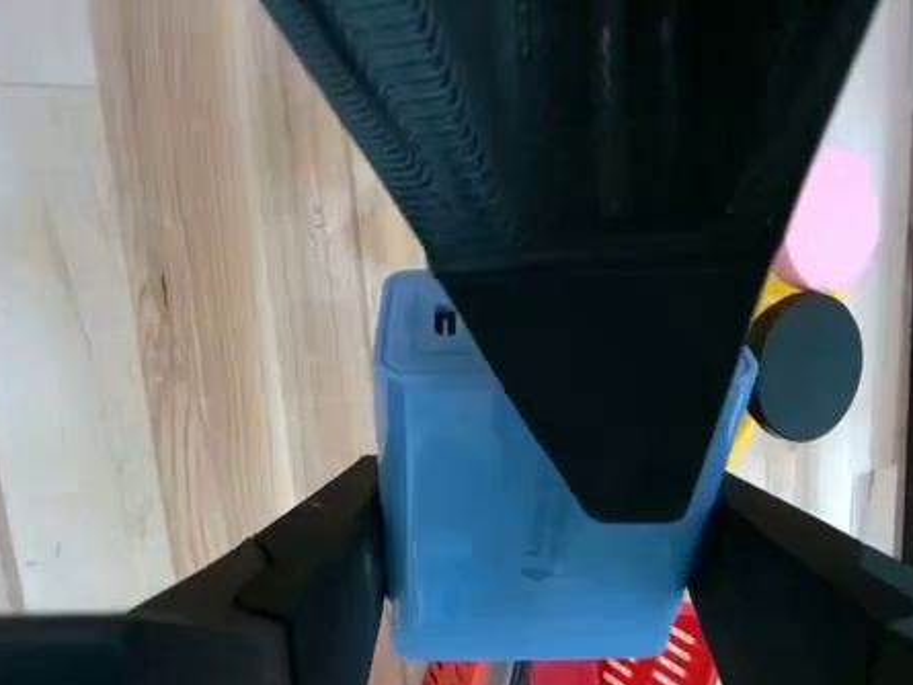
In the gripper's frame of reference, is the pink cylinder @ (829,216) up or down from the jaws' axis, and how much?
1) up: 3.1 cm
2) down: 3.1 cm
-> 1) up: 3.1 cm
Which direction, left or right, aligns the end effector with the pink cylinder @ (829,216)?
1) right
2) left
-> 1) right
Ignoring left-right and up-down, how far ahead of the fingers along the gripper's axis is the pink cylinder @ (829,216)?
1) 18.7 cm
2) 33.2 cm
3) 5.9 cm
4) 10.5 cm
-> 4) 10.5 cm
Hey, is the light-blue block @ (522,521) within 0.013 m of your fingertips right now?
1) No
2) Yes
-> 1) No
